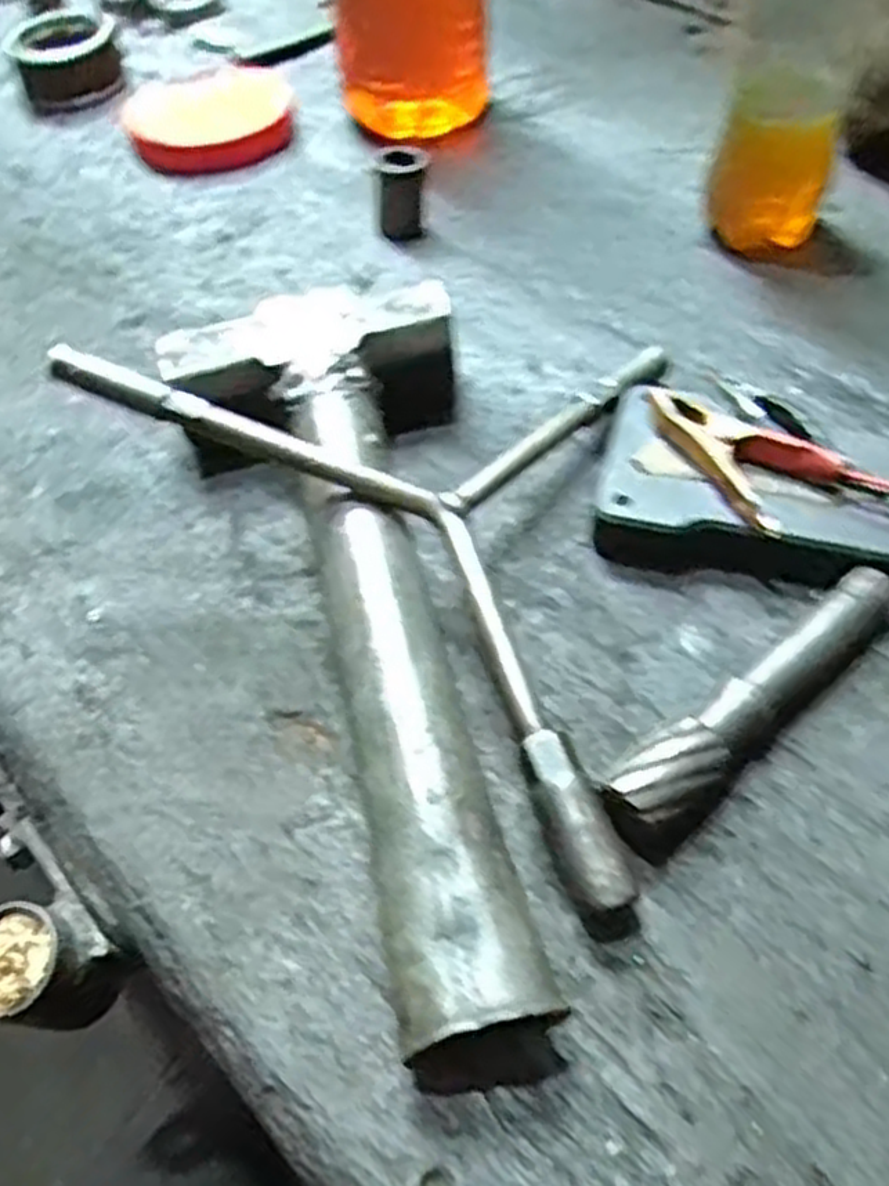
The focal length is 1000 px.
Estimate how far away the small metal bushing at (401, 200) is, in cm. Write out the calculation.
Endpoints: (403, 146), (395, 243)
Real span ≈ 4.5 cm
Span in the image = √((403 − 395)² + (243 − 146)²) = 97 px
Distance = focal length × real span ÷ span in the image = 1000 × 4.5 ÷ 97 = 46.4 cm
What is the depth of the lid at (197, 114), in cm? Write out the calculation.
Endpoints: (124, 132), (294, 95)
Real span ≈ 9.4 cm
Span in the image = √((294 − 124)² + (132 − 95)²) = 174 px
Distance = focal length × real span ÷ span in the image = 1000 × 9.4 ÷ 174 = 54.0 cm
